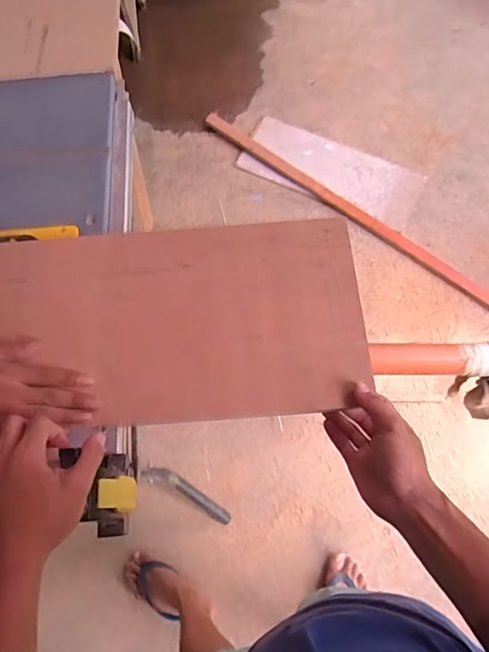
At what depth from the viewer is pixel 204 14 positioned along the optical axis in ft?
7.367

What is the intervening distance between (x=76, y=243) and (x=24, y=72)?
0.365 meters

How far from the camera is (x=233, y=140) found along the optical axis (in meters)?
1.830

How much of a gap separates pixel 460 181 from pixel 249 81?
983mm

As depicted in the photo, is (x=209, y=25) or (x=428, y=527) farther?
(x=209, y=25)

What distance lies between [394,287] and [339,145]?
615 mm

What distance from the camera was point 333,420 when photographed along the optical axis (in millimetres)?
562

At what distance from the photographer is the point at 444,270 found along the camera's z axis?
5.243 feet

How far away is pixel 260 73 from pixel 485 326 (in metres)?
1.395

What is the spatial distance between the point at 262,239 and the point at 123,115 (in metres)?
0.339

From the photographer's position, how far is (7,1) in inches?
34.10

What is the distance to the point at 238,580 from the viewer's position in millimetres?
1265

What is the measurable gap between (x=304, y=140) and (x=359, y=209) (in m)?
0.362

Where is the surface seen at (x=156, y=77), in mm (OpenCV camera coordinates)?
(-404, -1135, 2214)

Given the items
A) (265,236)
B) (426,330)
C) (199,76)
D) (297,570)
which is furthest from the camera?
(199,76)

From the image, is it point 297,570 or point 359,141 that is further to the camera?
point 359,141

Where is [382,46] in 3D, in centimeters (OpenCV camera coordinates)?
(58.4, -118.5, 205.4)

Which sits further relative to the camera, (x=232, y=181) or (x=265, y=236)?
(x=232, y=181)

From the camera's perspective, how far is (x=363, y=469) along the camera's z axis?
1.714 feet

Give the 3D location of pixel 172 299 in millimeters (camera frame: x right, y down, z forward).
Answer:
(-88, -32, 592)

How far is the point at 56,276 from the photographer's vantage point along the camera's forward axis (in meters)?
0.613

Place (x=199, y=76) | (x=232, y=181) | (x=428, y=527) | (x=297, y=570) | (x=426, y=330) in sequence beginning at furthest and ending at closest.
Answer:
(x=199, y=76), (x=232, y=181), (x=426, y=330), (x=297, y=570), (x=428, y=527)

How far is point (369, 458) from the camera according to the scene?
0.519 meters
